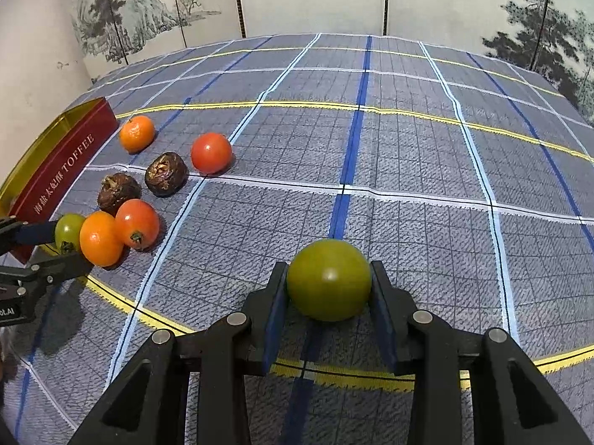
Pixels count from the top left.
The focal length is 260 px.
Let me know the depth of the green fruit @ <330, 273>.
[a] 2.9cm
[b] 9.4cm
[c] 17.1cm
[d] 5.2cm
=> b
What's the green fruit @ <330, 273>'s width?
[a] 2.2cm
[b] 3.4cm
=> b
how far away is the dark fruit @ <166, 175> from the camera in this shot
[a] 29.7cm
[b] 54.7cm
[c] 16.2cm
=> c
